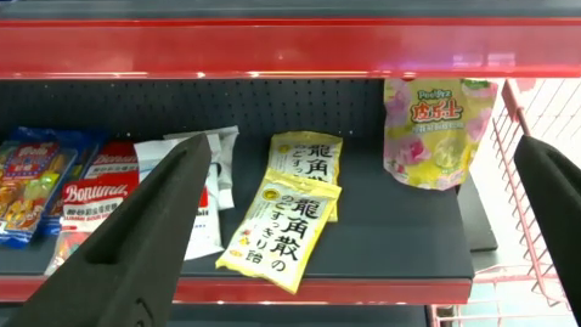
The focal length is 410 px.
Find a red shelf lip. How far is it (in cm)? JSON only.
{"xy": [427, 46], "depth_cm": 28.1}
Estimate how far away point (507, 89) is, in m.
0.563
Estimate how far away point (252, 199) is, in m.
0.675
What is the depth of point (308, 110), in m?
0.737
